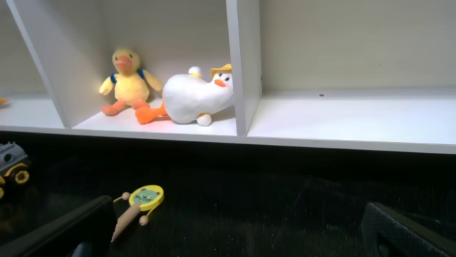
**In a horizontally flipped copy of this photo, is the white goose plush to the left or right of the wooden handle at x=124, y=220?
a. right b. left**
b

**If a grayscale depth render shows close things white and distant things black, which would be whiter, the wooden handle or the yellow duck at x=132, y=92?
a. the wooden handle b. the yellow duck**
a

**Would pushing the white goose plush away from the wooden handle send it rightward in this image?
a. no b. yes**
b

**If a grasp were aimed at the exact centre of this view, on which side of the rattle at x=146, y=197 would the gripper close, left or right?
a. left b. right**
b

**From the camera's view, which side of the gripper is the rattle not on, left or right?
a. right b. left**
a

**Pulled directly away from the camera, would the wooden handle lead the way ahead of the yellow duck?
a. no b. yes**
a

